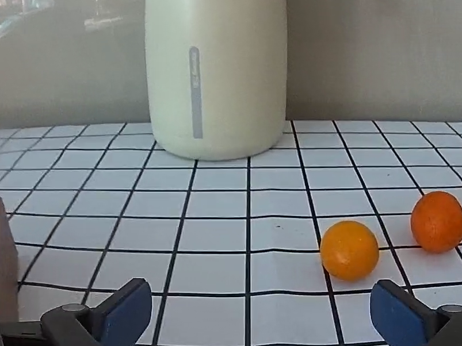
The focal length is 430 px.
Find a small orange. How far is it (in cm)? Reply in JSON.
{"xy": [349, 251], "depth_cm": 22.8}
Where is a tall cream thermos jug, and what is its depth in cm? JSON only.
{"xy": [215, 23], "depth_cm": 32.5}
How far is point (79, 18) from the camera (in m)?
0.44
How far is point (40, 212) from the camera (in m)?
0.30
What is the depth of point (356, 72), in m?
0.48
